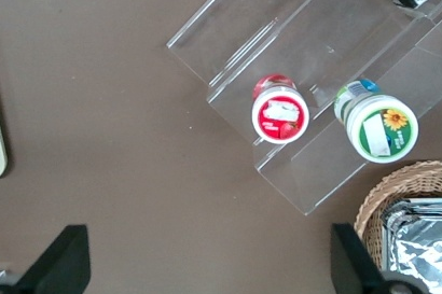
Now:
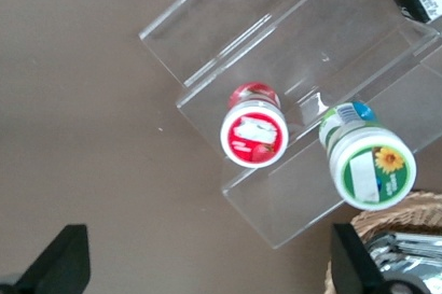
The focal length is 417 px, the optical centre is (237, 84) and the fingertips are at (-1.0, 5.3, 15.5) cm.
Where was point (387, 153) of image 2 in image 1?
[393, 113]
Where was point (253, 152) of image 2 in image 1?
[281, 130]
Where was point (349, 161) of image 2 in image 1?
[363, 123]
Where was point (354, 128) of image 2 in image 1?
[363, 98]
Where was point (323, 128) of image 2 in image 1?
[338, 104]
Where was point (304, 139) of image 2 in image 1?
[321, 117]
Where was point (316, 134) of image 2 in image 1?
[331, 111]
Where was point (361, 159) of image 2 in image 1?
[372, 120]
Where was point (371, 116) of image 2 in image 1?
[376, 89]
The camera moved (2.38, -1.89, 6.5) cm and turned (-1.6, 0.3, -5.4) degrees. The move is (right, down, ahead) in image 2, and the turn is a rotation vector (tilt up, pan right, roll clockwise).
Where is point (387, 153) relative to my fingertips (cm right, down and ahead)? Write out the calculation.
In image 1: (393, 113)
Lens distortion: small
Corrected for the turn = (393, 113) rotated by (1.6, -0.3, 5.4) degrees = (387, 116)
Shift in y = 116 - 153 = -37 px
Pixels from centre = 116 - 84 = 32 px
Depth = (focal length * move down - pixels from centre * move ahead) / shift = (417 * (-1.89) - 32 * 6.5) / (-37) = (-788.13 - 208) / (-37) = -996.13 / (-37) = 26.9 cm
Right of the camera = (x - centre x) * depth / focal length = (387 - 237) * 26.9 / 417 = 9.7 cm
Down from the camera = (y - centre y) * depth / focal length = (153 - 84) * 26.9 / 417 = 4.5 cm
From the fingertips = (right, down, depth) - fingertips = (9.7, 4.5, 26.9) - (-1.0, 5.3, 15.5) = (10.7, -0.8, 11.4) cm
Would the fingertips close on that exact spot? no
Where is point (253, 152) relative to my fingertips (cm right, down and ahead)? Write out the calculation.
In image 1: (281, 130)
Lens distortion: small
Corrected for the turn = (281, 130) rotated by (1.6, -0.3, 5.4) degrees = (275, 122)
Shift in y = 122 - 152 = -30 px
Pixels from centre = 122 - 84 = 38 px
Depth = (focal length * move down - pixels from centre * move ahead) / shift = (417 * (-1.89) - 38 * 6.5) / (-30) = (-788.13 - 247) / (-30) = -1035.13 / (-30) = 34.5 cm
Right of the camera = (x - centre x) * depth / focal length = (253 - 237) * 34.5 / 417 = 1.3 cm
Down from the camera = (y - centre y) * depth / focal length = (152 - 84) * 34.5 / 417 = 5.6 cm
From the fingertips = (right, down, depth) - fingertips = (1.3, 5.6, 34.5) - (-1.0, 5.3, 15.5) = (2.3, 0.3, 19.0) cm
Would the fingertips close on that exact spot? no
